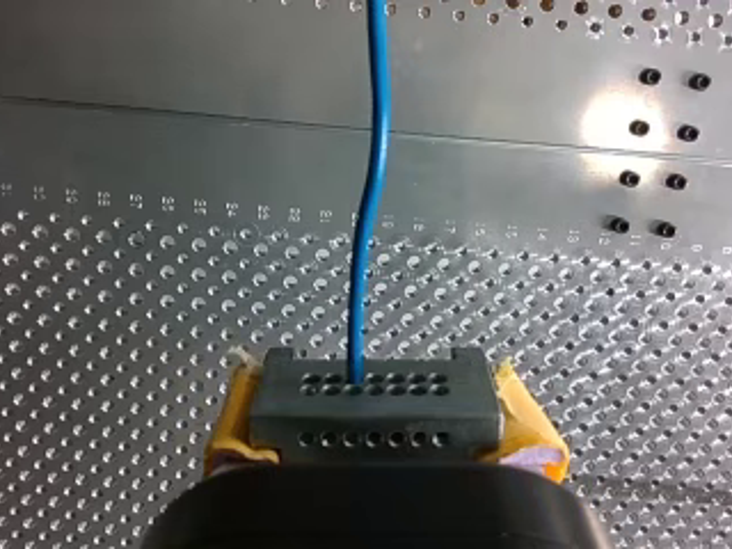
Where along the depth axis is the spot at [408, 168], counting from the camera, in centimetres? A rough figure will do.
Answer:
43 cm.
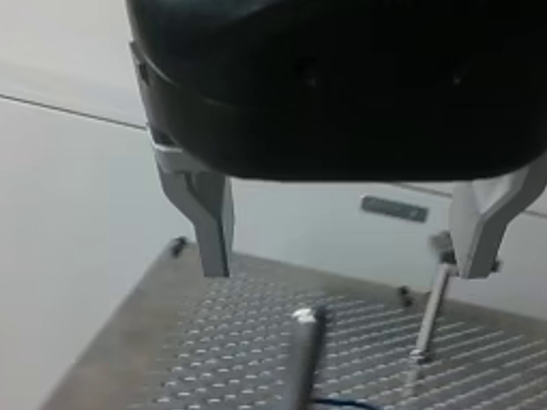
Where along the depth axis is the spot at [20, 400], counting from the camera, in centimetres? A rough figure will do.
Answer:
132 cm.
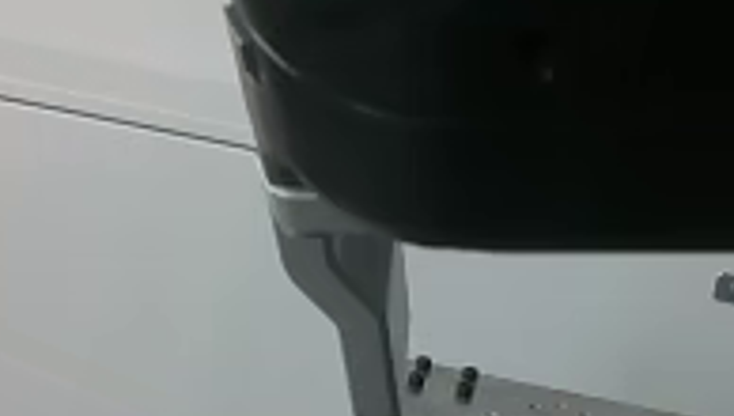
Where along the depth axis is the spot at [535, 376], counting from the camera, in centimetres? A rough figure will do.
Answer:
117 cm.
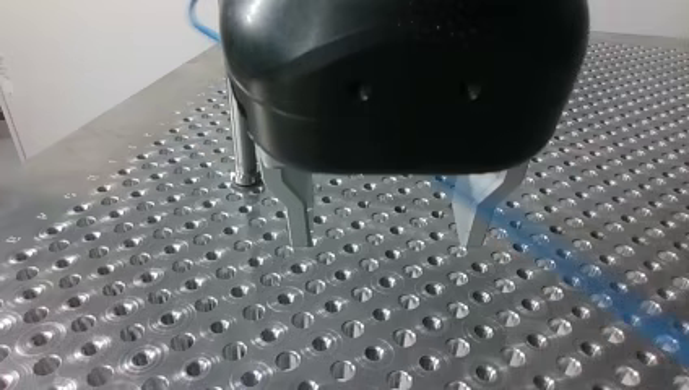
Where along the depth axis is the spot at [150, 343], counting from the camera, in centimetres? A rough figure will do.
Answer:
18 cm.
